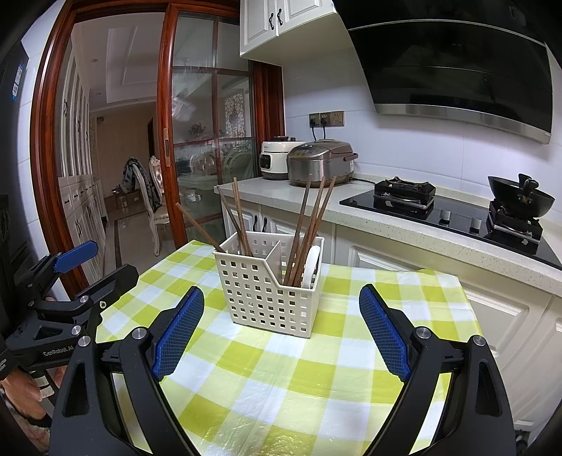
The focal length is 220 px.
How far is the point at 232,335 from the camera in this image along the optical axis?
0.330 metres

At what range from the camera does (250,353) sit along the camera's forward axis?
11.71 inches

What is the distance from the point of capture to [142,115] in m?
3.910

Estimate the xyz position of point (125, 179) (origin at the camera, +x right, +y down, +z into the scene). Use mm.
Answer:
(-1655, -558, 1801)

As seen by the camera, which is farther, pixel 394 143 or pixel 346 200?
pixel 394 143

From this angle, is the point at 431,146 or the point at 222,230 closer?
the point at 431,146

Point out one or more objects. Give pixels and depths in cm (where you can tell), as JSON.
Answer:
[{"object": "cream perforated utensil caddy", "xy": [269, 296], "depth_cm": 30.2}, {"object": "white spoon", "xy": [311, 265], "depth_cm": 32.0}, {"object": "green-and-white checked tablecloth", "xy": [281, 379], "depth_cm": 25.2}, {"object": "wok", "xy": [520, 198]}]

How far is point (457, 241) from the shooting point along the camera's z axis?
0.391 m

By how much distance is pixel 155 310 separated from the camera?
0.378 meters

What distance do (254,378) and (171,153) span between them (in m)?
1.182

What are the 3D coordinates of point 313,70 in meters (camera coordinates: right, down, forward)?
(0.196, -1.037, 1.098)

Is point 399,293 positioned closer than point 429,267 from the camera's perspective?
Yes

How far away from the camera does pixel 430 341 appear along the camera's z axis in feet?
0.207

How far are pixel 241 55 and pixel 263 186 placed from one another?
891 millimetres

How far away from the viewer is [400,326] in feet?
0.256

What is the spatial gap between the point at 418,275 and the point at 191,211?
1.249m

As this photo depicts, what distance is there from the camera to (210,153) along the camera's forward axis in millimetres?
1267

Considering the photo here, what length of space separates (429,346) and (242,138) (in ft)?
5.115
